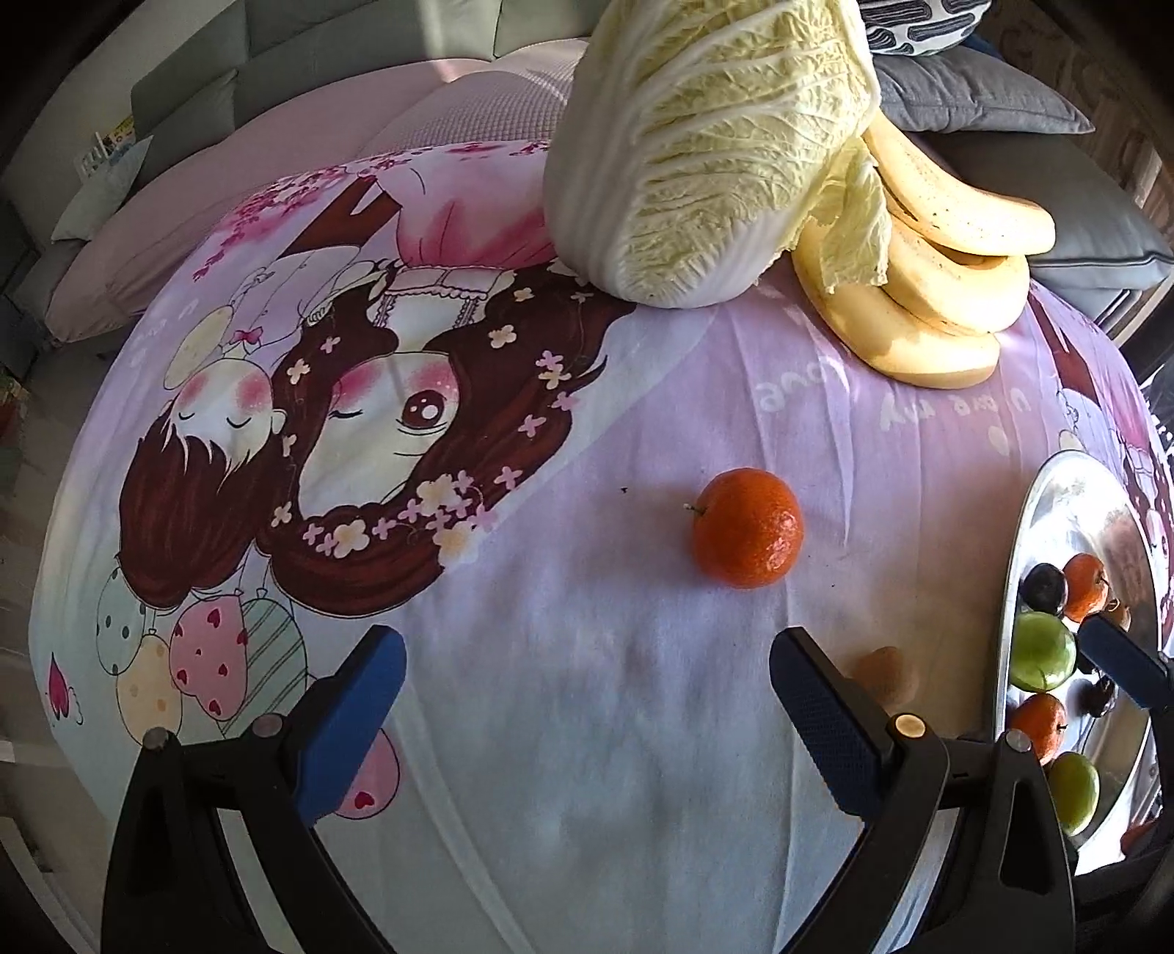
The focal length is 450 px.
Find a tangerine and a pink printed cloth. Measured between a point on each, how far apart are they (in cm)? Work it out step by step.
Tangerine: at (748, 518), depth ~ 13.3 cm
Pink printed cloth: at (373, 409), depth ~ 18.6 cm
Gap across the image ~ 15.5 cm
Depth gap = 18.6 - 13.3 = 5.3 cm
Distance = sqrt(gap across the image**2 + depth gap**2) = sqrt(15.5**2 + 5.3**2) = 16.4 cm
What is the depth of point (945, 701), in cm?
13.1
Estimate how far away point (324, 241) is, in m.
0.23
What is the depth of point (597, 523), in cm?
16.5
